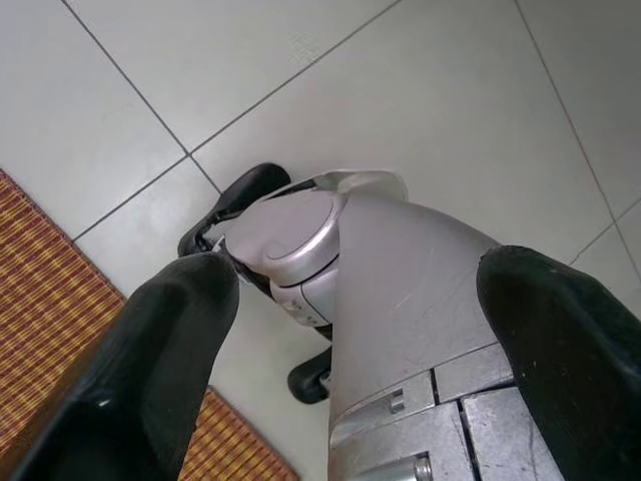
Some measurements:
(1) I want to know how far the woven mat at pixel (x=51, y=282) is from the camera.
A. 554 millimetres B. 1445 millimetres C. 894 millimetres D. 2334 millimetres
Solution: A. 554 millimetres
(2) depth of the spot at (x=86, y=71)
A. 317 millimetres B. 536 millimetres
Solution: B. 536 millimetres
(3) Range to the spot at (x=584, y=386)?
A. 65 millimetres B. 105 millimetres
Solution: A. 65 millimetres
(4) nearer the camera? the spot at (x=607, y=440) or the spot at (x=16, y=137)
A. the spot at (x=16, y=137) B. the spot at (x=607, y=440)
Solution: B. the spot at (x=607, y=440)
